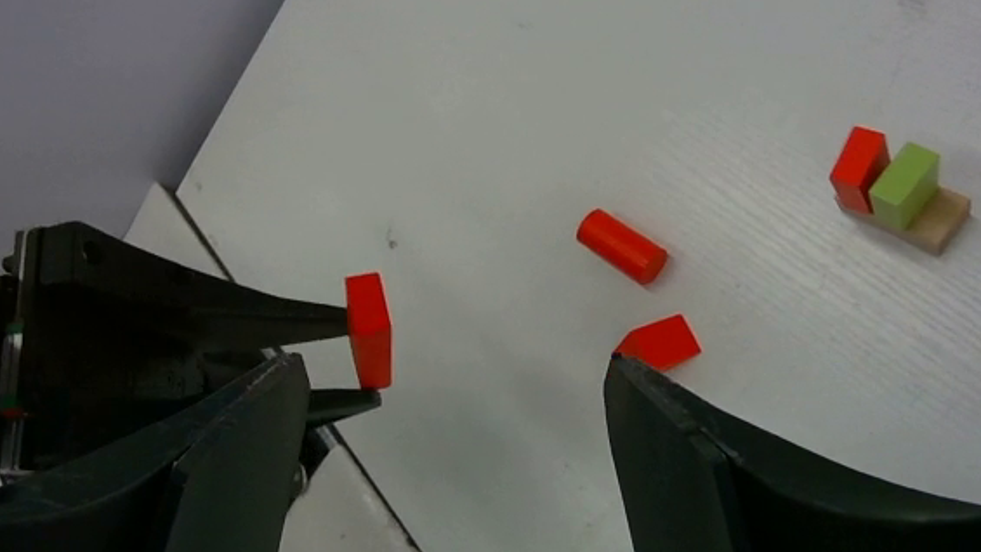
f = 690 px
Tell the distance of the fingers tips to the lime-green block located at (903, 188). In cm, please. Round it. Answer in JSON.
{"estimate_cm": 23}
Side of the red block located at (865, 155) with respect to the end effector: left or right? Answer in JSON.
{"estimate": "right"}
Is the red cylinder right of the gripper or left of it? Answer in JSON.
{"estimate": "right"}
